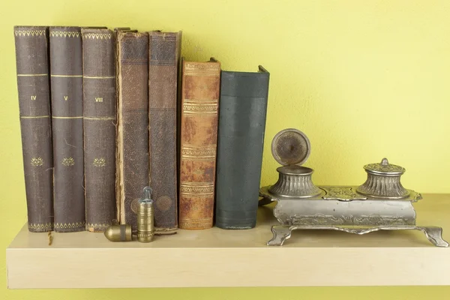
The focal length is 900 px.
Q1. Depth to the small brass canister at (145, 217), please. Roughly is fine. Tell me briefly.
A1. About 1028 millimeters.

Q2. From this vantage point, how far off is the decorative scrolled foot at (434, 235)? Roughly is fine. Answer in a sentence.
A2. It's 1037 millimeters away.

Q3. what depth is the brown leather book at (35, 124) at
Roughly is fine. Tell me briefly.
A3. Looks like 1044 millimeters.

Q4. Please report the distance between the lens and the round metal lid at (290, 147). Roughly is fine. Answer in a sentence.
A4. I'd estimate 1120 millimeters.

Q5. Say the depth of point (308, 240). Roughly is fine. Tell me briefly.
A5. Close to 1056 millimeters.

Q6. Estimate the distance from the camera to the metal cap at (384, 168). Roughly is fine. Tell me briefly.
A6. Somewhere near 1092 millimeters.

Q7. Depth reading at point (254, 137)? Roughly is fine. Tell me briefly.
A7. 1061 millimeters, roughly.

